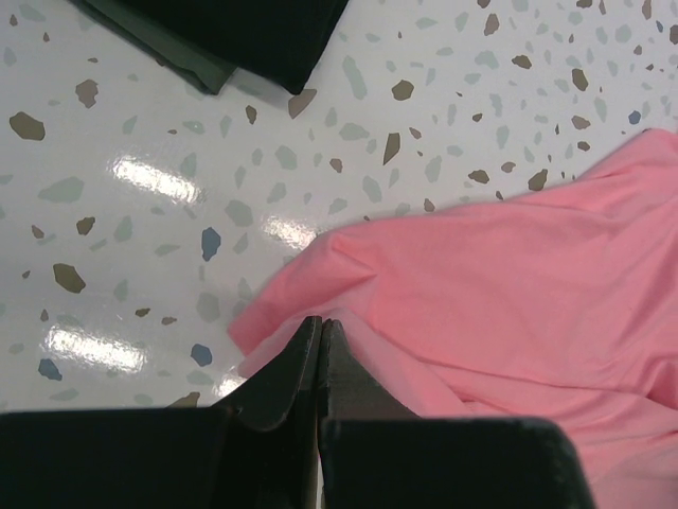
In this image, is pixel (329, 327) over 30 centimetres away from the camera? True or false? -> False
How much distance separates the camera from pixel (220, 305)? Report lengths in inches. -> 10.8 inches
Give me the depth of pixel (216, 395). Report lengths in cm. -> 27.4 centimetres
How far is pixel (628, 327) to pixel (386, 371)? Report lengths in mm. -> 247 millimetres
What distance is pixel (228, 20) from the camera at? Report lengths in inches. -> 9.4 inches
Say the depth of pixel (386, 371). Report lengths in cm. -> 30.3 centimetres
